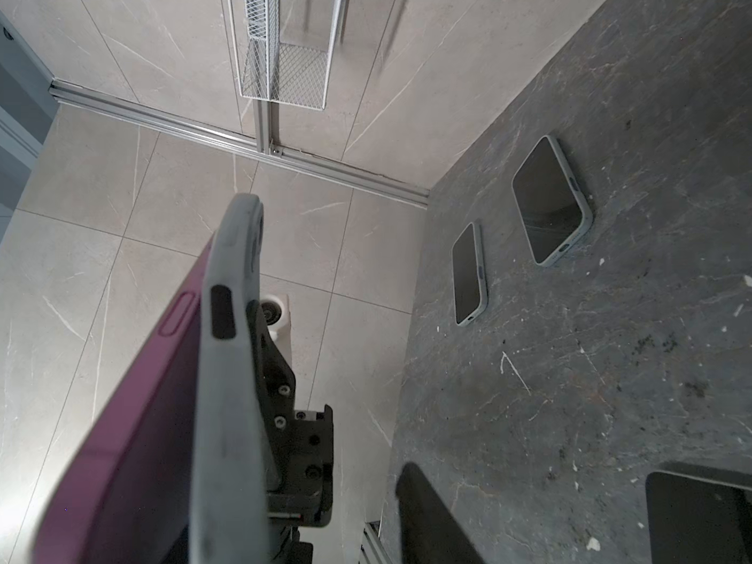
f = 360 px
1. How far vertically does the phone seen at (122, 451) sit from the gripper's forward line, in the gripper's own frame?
Around 0.037 m up, I think.
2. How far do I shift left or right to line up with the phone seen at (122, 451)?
Best guess: 0.032 m left.
